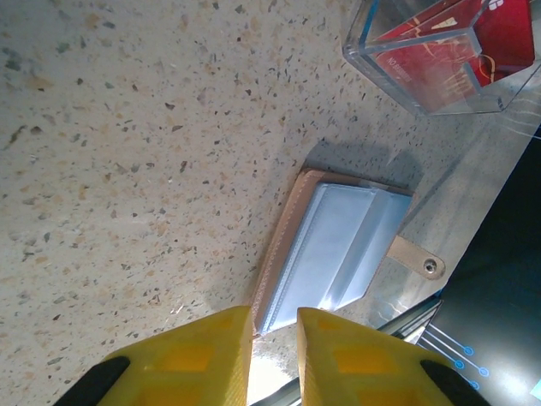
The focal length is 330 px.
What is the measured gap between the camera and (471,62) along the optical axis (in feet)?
0.456

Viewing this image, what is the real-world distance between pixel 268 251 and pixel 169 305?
0.053 metres

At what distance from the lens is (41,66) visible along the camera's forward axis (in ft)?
0.252

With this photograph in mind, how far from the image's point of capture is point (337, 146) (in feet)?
0.575

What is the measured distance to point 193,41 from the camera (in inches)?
3.88

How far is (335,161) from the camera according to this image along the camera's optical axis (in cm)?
18.1

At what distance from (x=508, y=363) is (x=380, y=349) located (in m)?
0.772

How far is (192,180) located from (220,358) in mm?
72

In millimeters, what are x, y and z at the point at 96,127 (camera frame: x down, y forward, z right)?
(-21, 91, -48)

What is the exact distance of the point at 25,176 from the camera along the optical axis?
3.34 inches

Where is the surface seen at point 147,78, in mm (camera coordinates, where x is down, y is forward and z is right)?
(-36, 94, -35)

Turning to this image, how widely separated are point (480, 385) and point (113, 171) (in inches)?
32.59

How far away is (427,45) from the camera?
0.433 feet

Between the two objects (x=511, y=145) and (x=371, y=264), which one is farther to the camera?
(x=511, y=145)

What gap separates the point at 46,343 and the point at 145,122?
0.268ft

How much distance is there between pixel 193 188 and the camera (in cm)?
12.3

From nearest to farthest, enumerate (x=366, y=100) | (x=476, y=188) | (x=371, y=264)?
(x=366, y=100) < (x=371, y=264) < (x=476, y=188)

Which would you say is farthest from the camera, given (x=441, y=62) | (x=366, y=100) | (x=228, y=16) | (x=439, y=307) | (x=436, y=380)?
(x=439, y=307)

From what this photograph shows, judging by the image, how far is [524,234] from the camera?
0.628 metres

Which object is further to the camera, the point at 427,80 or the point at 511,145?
the point at 511,145

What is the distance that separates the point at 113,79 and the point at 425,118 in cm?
21.2

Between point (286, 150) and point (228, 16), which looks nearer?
point (228, 16)

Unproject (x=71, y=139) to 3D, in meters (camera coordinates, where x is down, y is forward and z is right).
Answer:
(-0.017, 0.088, -0.053)
